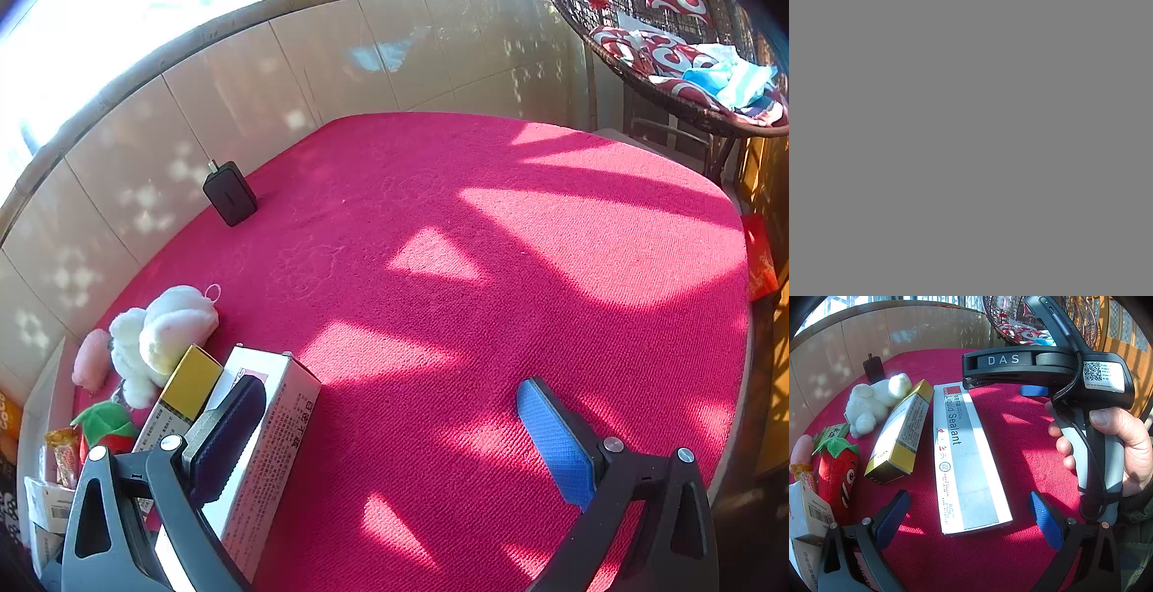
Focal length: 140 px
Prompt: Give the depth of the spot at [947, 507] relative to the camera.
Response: About 3.1 in.

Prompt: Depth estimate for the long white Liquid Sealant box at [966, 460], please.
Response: It's about 3.9 in away.

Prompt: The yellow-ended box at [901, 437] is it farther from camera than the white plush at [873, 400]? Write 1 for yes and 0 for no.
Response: 0

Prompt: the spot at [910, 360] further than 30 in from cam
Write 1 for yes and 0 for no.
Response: 0

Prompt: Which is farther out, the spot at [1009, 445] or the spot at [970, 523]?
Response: The spot at [1009, 445].

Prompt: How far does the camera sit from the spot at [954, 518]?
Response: That's 3.0 in.

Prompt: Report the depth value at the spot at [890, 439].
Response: Roughly 3.8 in.

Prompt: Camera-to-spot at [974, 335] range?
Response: I'd say 41.6 in.

